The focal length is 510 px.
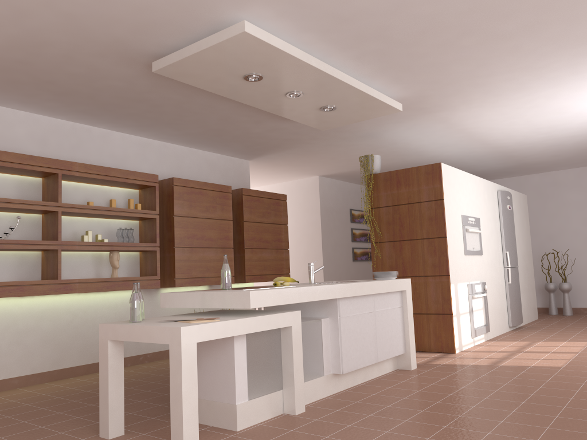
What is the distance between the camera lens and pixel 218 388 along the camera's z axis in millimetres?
3035

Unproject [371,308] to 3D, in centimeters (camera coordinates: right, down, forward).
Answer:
(63, 71, 409)

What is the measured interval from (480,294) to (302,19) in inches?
161

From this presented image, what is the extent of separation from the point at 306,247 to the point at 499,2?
5802 millimetres

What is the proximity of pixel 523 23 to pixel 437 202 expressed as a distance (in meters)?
2.28

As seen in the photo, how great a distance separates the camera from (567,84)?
4.65 metres

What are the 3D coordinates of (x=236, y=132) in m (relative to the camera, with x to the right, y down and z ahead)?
(-0.64, -0.99, 5.70)

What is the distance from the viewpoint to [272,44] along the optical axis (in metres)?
3.28

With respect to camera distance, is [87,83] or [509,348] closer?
[87,83]

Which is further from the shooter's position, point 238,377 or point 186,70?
point 186,70

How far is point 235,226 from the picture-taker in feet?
21.2

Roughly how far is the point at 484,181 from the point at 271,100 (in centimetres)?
351

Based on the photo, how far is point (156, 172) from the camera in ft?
19.2

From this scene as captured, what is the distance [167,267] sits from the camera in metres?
5.54

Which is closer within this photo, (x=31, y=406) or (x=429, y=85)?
(x=31, y=406)

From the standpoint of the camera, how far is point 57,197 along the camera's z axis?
453 cm

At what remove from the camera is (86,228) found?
5026 mm

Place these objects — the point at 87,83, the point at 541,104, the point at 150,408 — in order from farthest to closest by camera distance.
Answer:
the point at 541,104, the point at 87,83, the point at 150,408

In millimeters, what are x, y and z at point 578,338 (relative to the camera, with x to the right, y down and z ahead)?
(3302, 1371, 5886)

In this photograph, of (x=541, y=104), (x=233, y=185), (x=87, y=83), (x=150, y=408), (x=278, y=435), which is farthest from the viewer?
(x=233, y=185)

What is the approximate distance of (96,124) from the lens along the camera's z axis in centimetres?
521

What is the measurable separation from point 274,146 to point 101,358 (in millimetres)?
3958

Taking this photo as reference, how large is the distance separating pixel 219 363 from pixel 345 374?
4.03 ft
